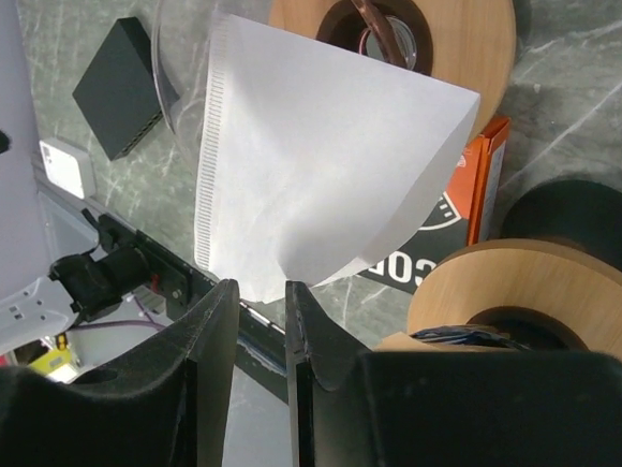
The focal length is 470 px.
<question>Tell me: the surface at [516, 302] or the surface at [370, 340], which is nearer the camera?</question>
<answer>surface at [516, 302]</answer>
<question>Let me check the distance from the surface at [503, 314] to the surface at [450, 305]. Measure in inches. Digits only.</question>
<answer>1.0</answer>
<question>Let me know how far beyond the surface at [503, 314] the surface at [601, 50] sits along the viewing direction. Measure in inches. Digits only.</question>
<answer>2.3</answer>
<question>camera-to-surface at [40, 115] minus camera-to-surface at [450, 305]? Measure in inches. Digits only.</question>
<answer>18.0</answer>
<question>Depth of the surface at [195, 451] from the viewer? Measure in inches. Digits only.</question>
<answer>3.2</answer>
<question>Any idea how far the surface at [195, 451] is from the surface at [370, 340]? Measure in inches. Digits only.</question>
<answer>16.6</answer>
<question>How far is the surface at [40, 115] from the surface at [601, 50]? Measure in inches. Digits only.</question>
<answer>28.9</answer>
